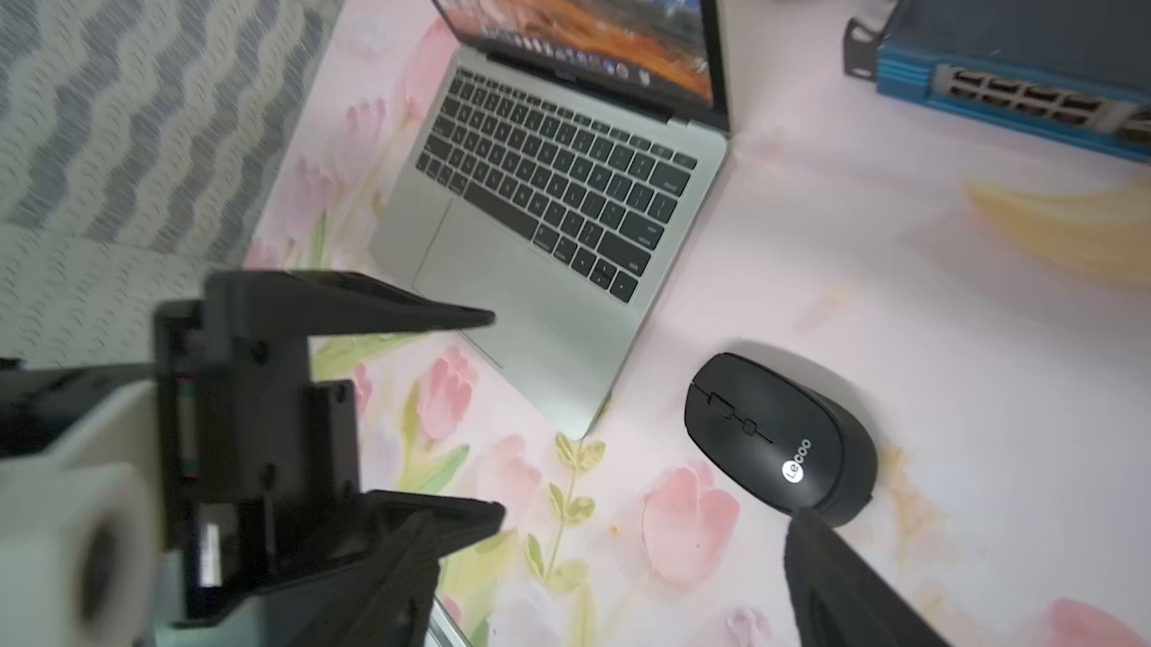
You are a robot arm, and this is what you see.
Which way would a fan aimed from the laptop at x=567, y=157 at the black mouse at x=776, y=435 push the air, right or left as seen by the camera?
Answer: right
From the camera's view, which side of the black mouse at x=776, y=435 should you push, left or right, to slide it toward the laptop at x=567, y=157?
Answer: right
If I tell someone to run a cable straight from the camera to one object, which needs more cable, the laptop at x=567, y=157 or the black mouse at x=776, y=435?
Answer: the laptop
